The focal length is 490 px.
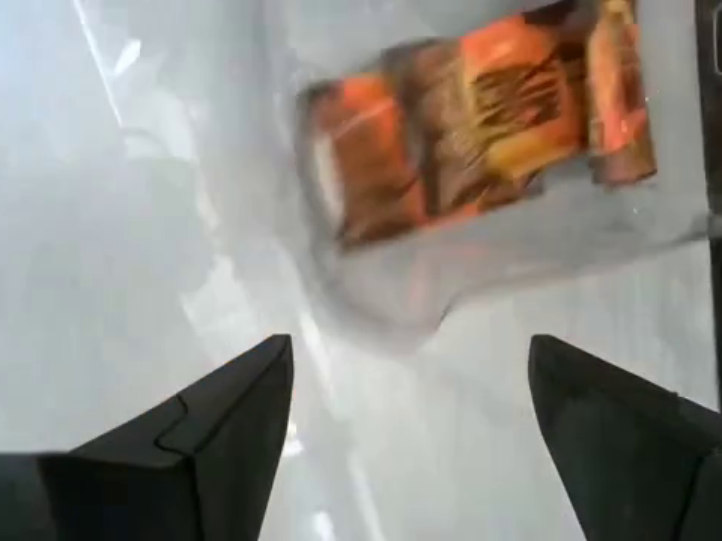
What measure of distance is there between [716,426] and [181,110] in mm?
202

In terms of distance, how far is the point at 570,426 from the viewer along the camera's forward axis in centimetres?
8.6

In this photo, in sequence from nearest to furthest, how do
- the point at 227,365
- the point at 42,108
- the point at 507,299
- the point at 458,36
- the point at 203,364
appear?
the point at 227,365 < the point at 42,108 < the point at 203,364 < the point at 458,36 < the point at 507,299

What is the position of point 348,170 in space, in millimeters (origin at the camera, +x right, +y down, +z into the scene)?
(-5, -42, 203)

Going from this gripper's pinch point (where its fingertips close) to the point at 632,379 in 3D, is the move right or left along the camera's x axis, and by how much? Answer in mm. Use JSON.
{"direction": "right", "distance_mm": 33}

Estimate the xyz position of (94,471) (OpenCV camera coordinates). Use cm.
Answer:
(-2.2, 1.7, 4.1)

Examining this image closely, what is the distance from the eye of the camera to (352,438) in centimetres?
25.4

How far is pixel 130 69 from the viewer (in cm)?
19.2

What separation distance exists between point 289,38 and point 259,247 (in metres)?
0.09

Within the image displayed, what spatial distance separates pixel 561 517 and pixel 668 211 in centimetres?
21.9

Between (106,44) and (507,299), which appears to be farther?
(507,299)

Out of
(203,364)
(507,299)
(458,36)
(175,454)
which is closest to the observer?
(175,454)

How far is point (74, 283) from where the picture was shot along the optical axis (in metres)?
0.20

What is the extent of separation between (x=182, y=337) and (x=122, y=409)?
39 mm

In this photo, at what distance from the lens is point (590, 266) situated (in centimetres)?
29.7

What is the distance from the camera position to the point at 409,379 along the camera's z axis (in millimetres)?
261

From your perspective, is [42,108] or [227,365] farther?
[42,108]

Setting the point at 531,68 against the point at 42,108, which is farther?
the point at 531,68

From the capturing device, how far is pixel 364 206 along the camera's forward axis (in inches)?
8.27

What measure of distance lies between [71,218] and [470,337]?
0.657ft

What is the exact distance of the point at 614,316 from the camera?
0.31 m

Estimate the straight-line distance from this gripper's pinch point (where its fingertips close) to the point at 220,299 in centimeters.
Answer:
13.3

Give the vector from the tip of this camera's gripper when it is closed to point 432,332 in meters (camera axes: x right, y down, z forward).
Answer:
(0.026, 0.014, 0.153)

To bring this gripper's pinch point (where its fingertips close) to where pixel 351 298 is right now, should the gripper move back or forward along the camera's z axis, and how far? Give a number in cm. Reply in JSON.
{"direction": "forward", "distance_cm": 13.2}

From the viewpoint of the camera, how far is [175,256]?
209mm

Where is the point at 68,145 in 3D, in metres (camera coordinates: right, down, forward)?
(-0.112, -0.048, 0.188)

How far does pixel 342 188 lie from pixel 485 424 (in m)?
0.17
